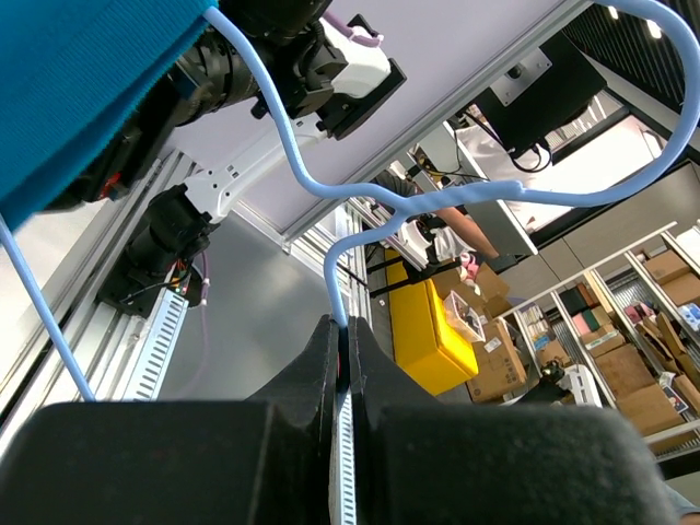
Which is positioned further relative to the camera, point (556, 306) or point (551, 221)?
point (551, 221)

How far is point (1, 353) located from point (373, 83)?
493 millimetres

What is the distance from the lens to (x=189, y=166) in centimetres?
85.0

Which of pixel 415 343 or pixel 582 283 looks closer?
pixel 415 343

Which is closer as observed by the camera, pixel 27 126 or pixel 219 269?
pixel 27 126

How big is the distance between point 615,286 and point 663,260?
478mm

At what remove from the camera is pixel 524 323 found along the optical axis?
420.4cm

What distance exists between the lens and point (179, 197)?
549mm

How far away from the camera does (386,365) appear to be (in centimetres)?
9.3

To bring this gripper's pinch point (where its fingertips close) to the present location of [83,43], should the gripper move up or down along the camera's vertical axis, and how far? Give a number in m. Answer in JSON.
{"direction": "up", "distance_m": 0.098}

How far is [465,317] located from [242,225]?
2.349m

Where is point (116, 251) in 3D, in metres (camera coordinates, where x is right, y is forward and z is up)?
(-0.339, 0.609, 0.022)

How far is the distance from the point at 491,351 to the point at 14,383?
11.916 feet

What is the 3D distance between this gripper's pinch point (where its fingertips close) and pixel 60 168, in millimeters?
132

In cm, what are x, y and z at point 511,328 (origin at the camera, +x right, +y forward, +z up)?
(159.5, 424.7, -62.2)

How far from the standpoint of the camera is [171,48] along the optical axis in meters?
0.154

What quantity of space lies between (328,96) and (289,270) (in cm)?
62.0

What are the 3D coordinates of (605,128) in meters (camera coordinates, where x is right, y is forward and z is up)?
(2.914, 4.846, 1.585)

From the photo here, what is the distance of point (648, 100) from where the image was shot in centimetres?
484.8

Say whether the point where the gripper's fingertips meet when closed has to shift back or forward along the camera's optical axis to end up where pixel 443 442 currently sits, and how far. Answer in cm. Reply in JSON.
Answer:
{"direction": "back", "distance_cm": 11.7}

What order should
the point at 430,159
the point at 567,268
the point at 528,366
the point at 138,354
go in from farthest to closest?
the point at 567,268 → the point at 528,366 → the point at 430,159 → the point at 138,354

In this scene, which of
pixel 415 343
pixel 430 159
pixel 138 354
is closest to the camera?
pixel 138 354

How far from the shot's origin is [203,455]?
0.032 meters

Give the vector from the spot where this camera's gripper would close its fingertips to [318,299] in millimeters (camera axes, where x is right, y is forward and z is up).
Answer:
(-72, 807, -54)

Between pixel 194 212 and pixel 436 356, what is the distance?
2308mm

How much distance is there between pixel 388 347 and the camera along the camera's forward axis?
2861 mm

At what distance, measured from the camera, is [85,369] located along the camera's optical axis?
0.485 metres
